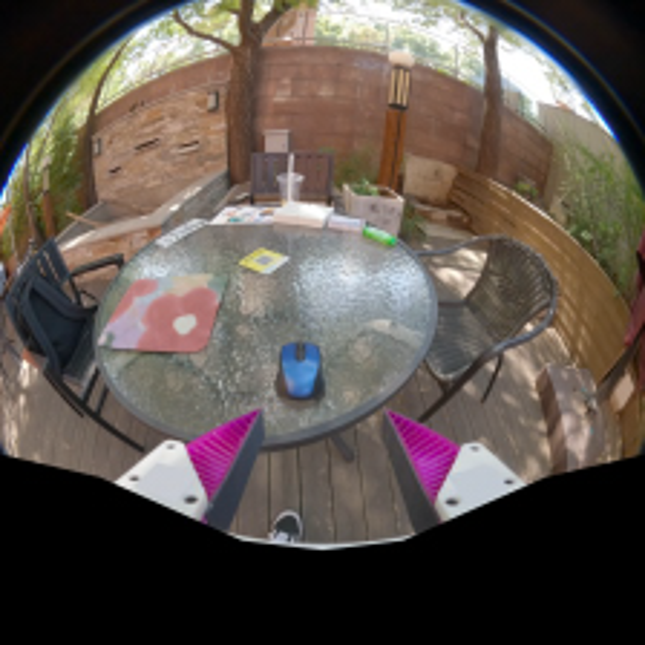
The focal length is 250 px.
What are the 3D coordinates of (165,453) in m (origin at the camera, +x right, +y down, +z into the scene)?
(-0.072, 0.060, 0.085)

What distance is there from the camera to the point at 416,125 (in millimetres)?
2577

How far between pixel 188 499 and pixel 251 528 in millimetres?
959

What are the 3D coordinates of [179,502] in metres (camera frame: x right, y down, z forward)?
(-0.049, 0.062, 0.057)

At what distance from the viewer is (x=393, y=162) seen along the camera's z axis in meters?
1.974

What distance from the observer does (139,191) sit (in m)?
2.630

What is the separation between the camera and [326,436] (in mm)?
296

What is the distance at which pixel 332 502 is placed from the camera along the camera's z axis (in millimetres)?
774

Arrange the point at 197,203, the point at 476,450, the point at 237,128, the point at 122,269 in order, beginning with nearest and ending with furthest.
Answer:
the point at 476,450 < the point at 122,269 < the point at 197,203 < the point at 237,128

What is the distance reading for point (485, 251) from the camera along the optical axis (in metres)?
2.504

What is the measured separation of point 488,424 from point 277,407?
4.041ft

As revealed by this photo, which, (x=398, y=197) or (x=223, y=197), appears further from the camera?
(x=223, y=197)

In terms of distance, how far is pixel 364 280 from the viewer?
0.510 metres

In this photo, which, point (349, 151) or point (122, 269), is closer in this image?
point (122, 269)

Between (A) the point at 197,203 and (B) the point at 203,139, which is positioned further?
(B) the point at 203,139

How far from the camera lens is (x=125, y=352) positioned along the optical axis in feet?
1.092

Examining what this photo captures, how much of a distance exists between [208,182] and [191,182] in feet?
3.038

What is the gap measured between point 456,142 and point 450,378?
3.926 meters

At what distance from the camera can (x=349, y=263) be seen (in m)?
0.555

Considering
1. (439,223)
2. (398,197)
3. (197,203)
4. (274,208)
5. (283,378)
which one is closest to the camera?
(283,378)

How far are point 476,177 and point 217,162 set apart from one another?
3.478 metres

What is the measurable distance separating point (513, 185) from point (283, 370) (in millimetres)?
4832

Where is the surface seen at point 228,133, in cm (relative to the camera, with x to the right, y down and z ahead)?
(-119.3, -238.2, 234.6)
